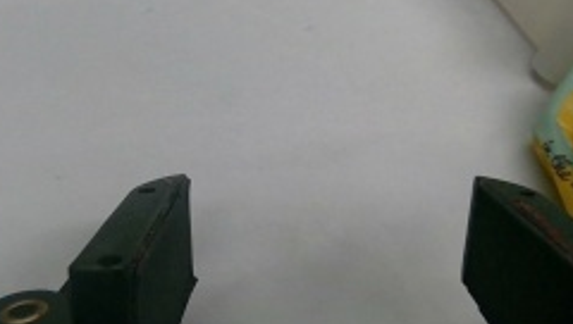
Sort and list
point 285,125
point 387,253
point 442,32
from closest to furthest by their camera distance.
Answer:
point 387,253, point 285,125, point 442,32

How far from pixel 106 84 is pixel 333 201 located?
72 millimetres

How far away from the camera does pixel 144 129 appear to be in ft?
0.459

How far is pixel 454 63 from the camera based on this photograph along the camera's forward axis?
0.582 feet

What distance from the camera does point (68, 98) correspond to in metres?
0.142

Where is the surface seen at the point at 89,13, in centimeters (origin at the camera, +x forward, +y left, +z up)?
(16.4, 6.2, 4.7)

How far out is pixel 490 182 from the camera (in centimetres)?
9.4

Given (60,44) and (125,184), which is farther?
(60,44)

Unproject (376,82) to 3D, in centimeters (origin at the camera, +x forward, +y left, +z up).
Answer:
(16.5, -2.8, 2.5)

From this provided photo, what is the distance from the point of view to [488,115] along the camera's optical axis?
0.539ft

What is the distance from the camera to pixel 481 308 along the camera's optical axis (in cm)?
9.2

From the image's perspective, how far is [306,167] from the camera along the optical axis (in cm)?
14.1

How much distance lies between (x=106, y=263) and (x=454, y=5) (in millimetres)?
172

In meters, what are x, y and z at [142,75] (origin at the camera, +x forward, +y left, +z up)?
(0.152, 0.042, 0.025)

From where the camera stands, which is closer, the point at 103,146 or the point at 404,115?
the point at 103,146

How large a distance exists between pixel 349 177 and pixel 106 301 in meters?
0.086

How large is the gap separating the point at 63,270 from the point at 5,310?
50mm

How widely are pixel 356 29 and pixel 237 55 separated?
0.146 ft

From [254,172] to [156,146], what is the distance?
27 mm

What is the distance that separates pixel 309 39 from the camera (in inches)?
6.82

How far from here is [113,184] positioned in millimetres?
128

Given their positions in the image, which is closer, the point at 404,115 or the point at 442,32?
the point at 404,115

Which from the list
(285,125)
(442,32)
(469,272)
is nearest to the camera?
(469,272)
